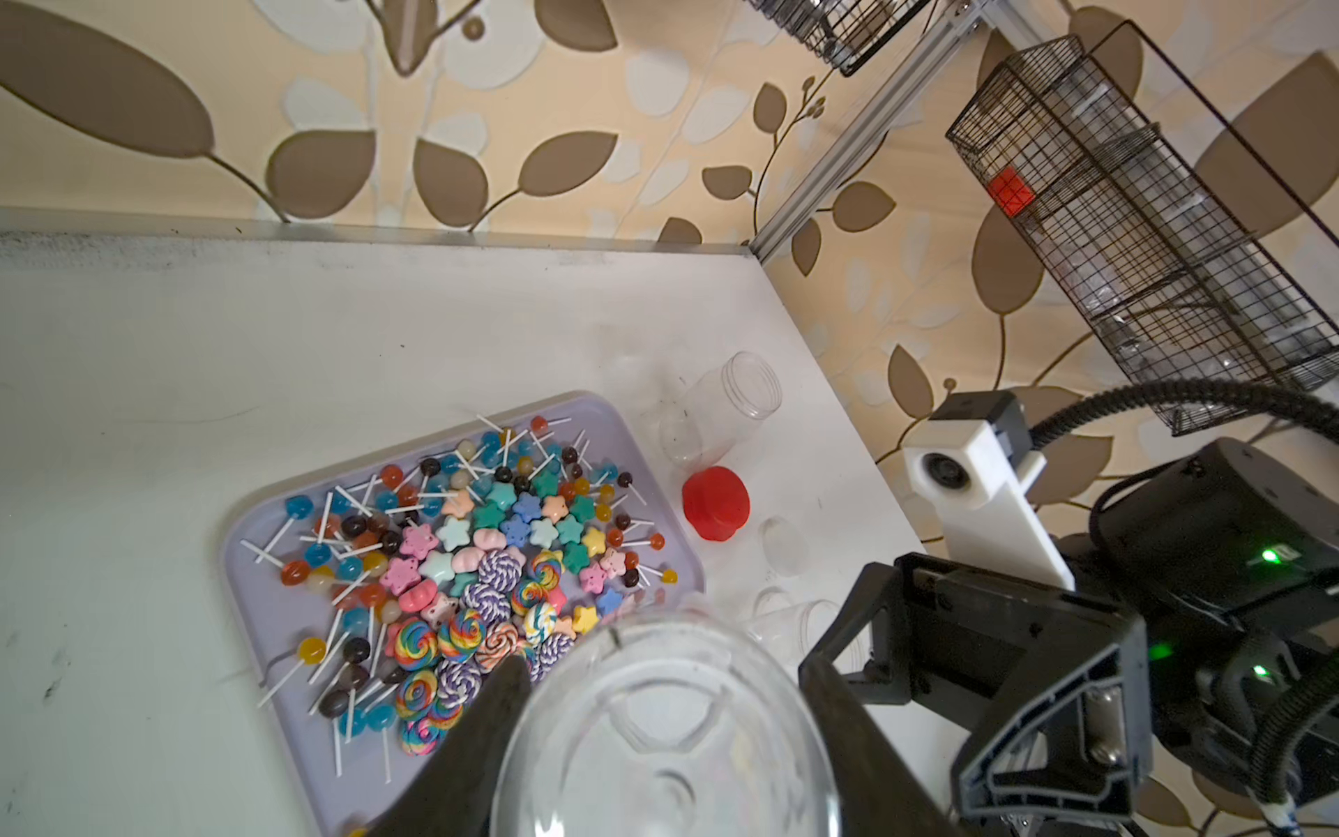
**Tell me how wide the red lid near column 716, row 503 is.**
About 7.1 centimetres across.

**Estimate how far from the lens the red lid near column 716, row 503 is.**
It's 47.5 centimetres away.

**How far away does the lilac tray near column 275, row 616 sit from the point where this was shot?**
Roughly 28.3 centimetres.

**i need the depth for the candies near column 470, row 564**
34.0 centimetres from the camera.

